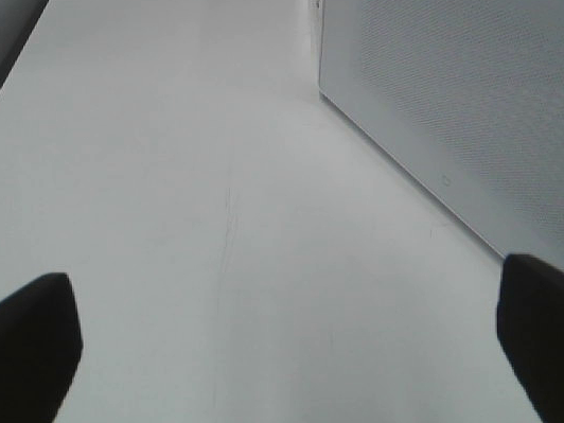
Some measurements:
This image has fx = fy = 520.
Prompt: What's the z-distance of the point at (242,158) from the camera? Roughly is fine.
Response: Approx. 518 millimetres

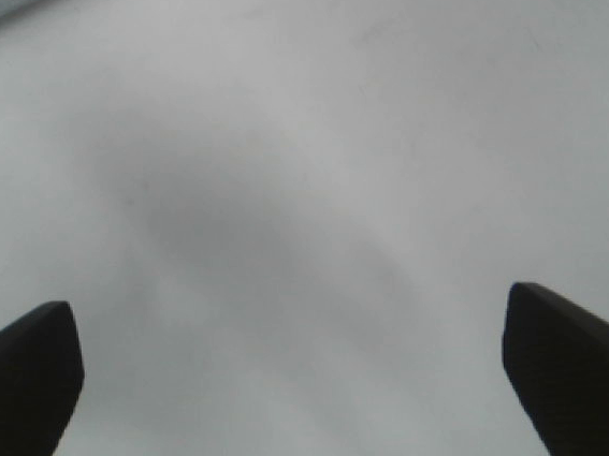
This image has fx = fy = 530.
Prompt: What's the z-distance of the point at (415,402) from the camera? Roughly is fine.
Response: Approx. 250 millimetres

